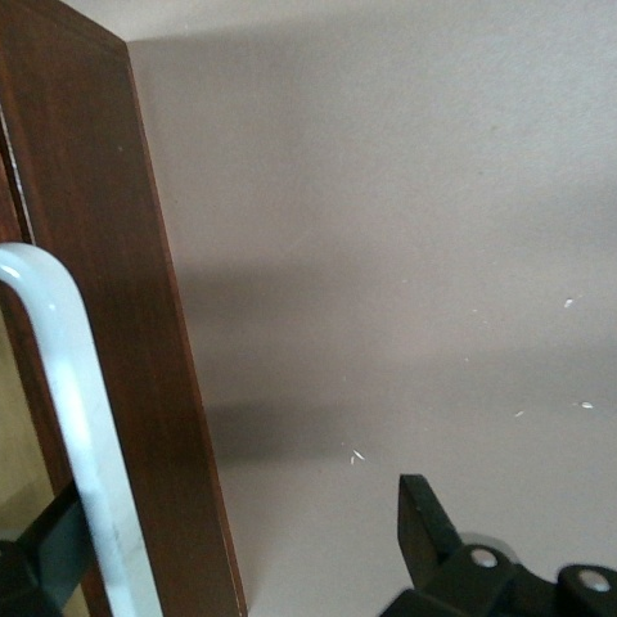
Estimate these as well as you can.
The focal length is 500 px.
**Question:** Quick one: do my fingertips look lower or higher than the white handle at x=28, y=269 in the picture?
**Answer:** lower

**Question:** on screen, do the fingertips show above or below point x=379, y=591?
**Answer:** above

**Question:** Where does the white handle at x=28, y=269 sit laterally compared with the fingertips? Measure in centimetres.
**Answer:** left: 5.0

